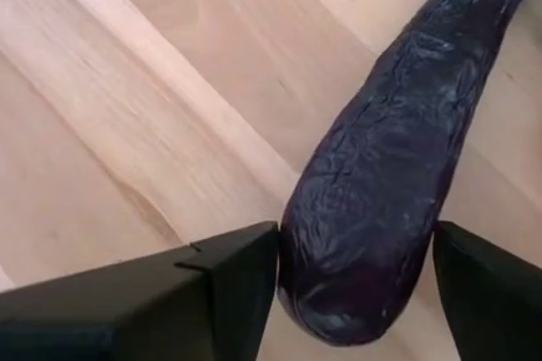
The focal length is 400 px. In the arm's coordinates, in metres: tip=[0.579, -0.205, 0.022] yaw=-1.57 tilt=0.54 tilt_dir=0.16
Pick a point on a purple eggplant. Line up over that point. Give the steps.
Purple eggplant: at (399, 164)
Spot straight below the gripper: (348, 243)
Gap right in the image ≈ 0.013 m
Gap up in the image ≈ 0.019 m
Image right, in the arm's axes = (cos(yaw), sin(yaw)) = (cos(-1.57), sin(-1.57)) = (0.001, -1.000)
Image up, in the arm's axes = (-sin(yaw), cos(yaw)) = (1.000, 0.001)
Move = gap right × image right + gap up × image up = 0.013 × (0.001, -1.000) + 0.019 × (1.000, 0.001) = (0.019, -0.013) m
Target = tip + move = (0.579, -0.205) + (0.019, -0.013) = (0.598, -0.218) m
Distance to move = √(0.019² + (-0.013)²) = 0.023 m
Lined up before the move (within 0.02 m)? 0.023 ≥ 0.02, so no
